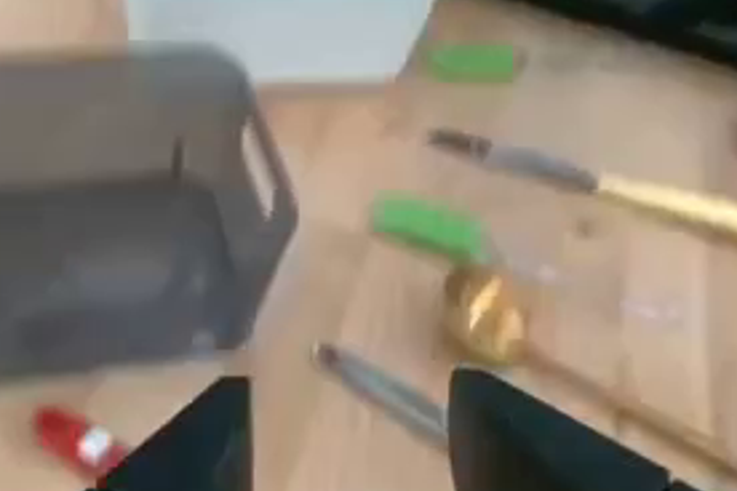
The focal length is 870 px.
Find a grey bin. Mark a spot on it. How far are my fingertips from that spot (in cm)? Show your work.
Where the fingertips would meet: pixel (343, 402), depth ≈ 11.0 cm
Grey bin: pixel (52, 204), depth ≈ 45.4 cm
Forward = object depth − fingertip depth = 45.4 − 11.0 = 34.4 cm
Right of the fingertips ≈ -12.1 cm
Down from the fingertips ≈ -4.4 cm
Total distance = √(forward² + right² + down²) = √(34.4² + (-12.1)² + (-4.4)²) = 36.7 cm
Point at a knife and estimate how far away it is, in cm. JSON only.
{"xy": [692, 206], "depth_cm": 51.0}
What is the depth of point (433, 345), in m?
0.43
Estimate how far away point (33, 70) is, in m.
0.41
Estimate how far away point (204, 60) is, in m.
0.43
